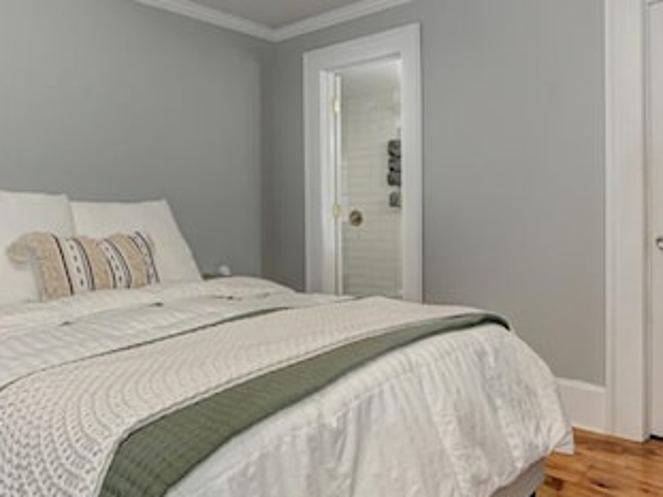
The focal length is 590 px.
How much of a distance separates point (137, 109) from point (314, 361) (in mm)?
2440

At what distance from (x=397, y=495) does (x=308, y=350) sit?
0.37 m

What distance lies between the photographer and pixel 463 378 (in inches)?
63.3

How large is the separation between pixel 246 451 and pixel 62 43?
2.64 metres

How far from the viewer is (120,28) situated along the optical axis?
312cm

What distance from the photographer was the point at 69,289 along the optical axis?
2.11m

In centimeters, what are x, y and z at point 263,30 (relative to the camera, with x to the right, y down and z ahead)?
(-50, -154, 401)

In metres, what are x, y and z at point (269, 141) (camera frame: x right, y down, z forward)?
(-0.47, -0.77, 4.14)

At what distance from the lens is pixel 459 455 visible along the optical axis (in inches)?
57.1

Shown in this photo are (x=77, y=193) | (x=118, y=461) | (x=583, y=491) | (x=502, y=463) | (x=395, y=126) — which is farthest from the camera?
(x=395, y=126)

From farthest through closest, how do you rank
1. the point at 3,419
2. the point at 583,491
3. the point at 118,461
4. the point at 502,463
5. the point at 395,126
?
the point at 395,126, the point at 583,491, the point at 502,463, the point at 3,419, the point at 118,461

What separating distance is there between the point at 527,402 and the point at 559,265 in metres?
1.41

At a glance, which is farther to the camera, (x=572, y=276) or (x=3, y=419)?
(x=572, y=276)

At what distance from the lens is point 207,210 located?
12.3ft

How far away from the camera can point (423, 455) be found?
1.35 m

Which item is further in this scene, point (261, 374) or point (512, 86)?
point (512, 86)

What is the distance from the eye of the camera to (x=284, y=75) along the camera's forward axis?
406 cm

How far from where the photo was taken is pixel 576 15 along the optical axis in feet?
9.68

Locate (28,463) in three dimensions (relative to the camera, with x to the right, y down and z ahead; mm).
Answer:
(-544, 384, 1002)

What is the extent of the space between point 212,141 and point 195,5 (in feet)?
2.81

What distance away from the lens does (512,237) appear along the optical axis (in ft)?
10.6

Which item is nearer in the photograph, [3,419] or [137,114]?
[3,419]

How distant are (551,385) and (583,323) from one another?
4.00ft
